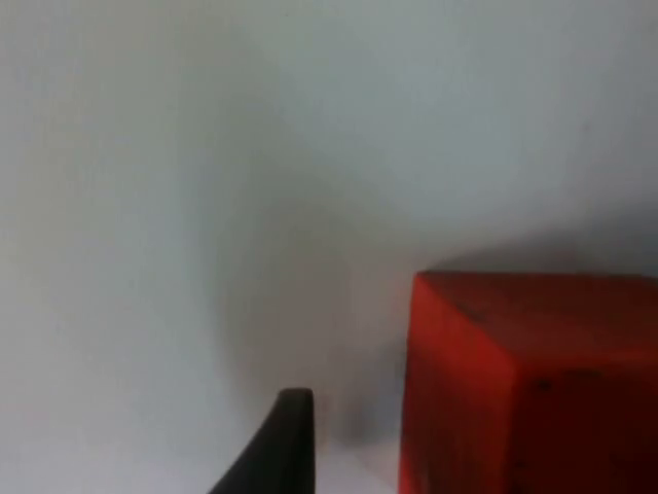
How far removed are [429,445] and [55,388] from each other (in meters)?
0.07

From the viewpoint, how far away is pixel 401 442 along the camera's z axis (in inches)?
5.21

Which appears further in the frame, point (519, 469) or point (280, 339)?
point (280, 339)

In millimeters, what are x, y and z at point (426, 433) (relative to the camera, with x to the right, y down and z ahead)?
(17, 31, 113)

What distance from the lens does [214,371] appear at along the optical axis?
12.6cm

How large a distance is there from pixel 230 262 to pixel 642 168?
0.09 m

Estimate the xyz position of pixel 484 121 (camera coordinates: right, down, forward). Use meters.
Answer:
(0.030, -0.027, 0.125)

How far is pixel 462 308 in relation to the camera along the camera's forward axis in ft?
0.33

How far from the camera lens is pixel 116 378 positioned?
124 mm

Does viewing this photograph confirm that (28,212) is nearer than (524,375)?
No

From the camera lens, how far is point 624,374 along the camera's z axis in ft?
0.26

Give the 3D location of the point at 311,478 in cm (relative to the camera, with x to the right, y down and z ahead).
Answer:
(-0.4, 4.2, 12.0)

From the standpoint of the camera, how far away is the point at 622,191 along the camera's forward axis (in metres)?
0.13

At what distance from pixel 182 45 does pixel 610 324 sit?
0.286 ft

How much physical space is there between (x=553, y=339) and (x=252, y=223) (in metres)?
0.06

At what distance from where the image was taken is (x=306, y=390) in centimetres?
13.5

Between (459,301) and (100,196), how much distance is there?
6.8 cm

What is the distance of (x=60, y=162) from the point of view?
0.12 m

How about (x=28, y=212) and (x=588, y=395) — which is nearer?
(x=588, y=395)

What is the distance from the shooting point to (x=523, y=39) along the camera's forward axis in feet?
0.40

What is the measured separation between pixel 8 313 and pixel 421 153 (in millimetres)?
84
